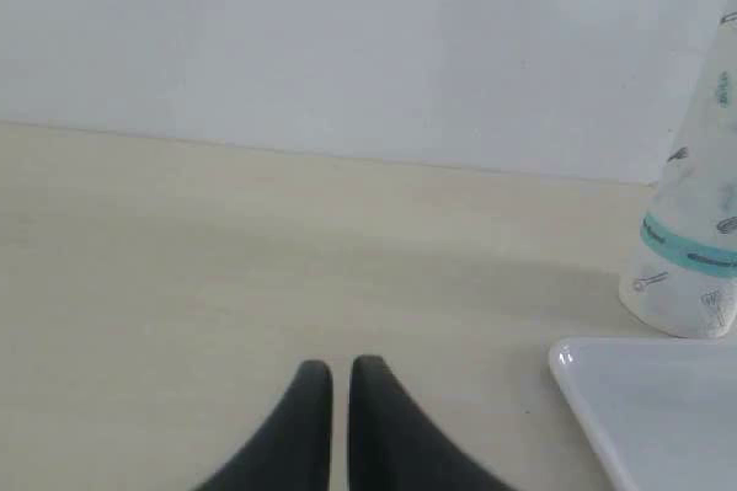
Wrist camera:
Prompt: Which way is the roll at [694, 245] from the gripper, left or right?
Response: For the roll at [694, 245], it's right.

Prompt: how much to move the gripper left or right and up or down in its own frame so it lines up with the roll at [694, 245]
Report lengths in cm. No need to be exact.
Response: Move the gripper 24 cm to the right and 6 cm down.

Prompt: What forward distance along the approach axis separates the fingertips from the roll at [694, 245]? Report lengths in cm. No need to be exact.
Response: I'd say 29 cm.

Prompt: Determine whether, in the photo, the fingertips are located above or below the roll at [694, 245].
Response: The fingertips appear below the roll at [694, 245] in the photo.

